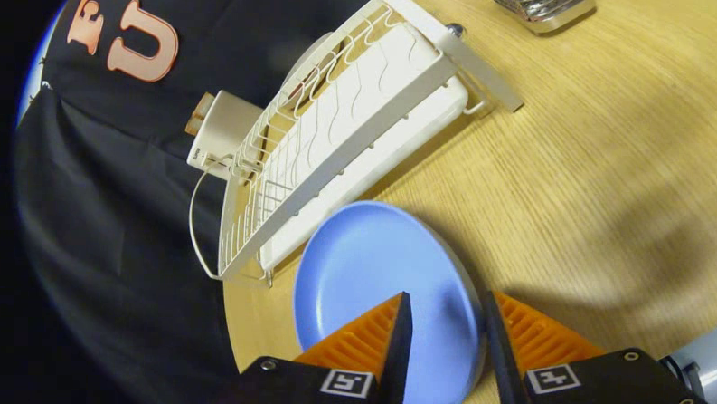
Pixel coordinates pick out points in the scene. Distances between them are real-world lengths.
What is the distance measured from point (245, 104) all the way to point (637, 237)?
745 millimetres

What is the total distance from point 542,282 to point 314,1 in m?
0.78

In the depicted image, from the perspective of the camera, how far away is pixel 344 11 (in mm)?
598

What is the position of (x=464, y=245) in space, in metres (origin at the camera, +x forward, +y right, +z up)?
(0.178, 0.066, -0.033)

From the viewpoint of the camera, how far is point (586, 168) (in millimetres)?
126

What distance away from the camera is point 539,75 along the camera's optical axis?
17.0 cm

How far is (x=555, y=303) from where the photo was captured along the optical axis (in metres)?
0.12

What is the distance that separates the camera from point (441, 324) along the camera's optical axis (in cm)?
16.4

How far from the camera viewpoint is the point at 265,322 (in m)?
0.40

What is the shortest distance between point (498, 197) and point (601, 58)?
5.53 inches

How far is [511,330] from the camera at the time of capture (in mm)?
96

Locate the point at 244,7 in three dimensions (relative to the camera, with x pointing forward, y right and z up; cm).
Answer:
(55.9, -34.2, 53.4)

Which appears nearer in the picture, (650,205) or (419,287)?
(650,205)

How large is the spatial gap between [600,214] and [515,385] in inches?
4.28

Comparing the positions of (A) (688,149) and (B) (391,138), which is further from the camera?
(B) (391,138)

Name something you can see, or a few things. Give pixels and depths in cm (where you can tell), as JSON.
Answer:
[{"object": "tabletop", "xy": [622, 138], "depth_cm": 11.1}, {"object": "white dish rack", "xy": [343, 129]}, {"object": "blue plate", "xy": [374, 273], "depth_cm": 22.7}]

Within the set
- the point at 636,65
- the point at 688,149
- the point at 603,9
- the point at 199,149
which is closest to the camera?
the point at 688,149

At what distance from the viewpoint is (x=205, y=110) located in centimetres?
57.0
